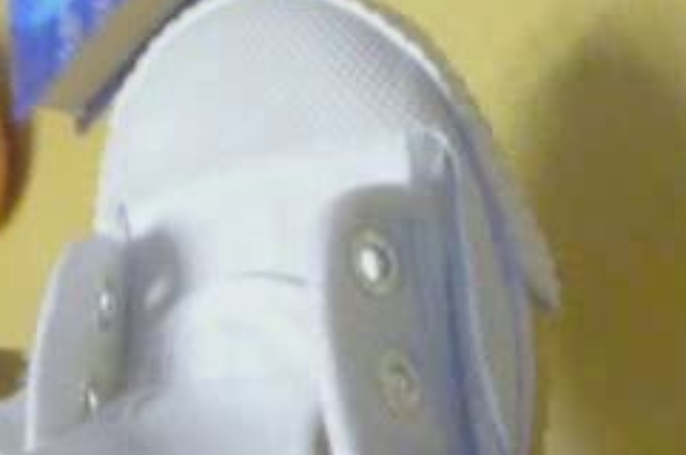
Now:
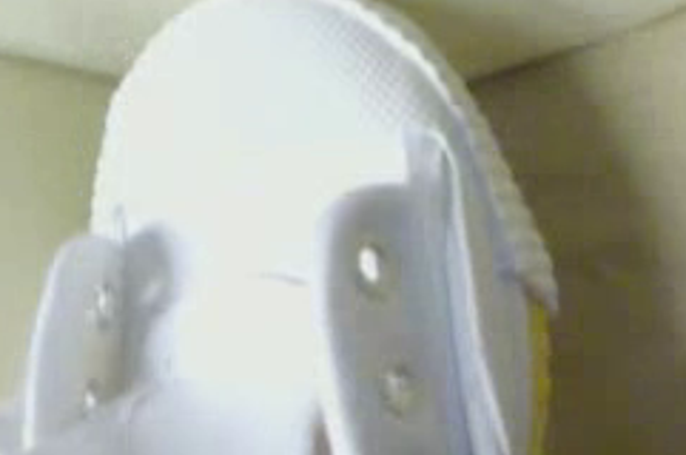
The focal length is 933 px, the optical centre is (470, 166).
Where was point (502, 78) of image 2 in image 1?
hidden
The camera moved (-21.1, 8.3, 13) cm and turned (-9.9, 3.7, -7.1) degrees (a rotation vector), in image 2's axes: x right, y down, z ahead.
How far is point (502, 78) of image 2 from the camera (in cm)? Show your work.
In image 1: hidden, so can't triangulate
Estimated depth ~ 26.6 cm
